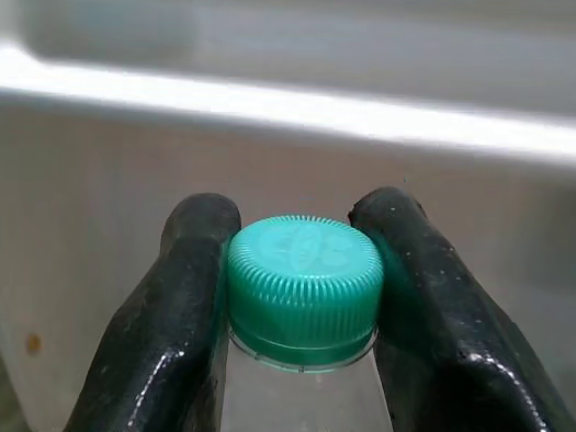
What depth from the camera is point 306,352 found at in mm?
75

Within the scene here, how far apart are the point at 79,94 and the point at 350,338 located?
0.136 m

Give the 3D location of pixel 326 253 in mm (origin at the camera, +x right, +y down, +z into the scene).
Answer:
(7, 7, 79)

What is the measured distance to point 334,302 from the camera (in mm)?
71

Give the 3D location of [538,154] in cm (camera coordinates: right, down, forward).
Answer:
(7.7, -1.9, 14.2)

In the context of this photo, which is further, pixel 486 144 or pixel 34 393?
pixel 34 393

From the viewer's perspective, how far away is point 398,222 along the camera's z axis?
84mm

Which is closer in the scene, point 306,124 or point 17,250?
point 306,124

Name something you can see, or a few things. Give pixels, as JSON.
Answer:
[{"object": "clear bottle", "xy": [301, 419]}]

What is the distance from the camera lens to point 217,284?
0.070 m

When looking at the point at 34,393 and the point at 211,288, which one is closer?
the point at 211,288

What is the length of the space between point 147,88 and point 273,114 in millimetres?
46

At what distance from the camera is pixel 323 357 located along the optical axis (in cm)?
7.6

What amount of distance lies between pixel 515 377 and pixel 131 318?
1.98 inches

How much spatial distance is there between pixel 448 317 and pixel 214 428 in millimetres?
41

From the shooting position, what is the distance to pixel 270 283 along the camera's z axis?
7.2 centimetres

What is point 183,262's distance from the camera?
0.231 ft

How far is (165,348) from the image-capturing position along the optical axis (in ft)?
0.187
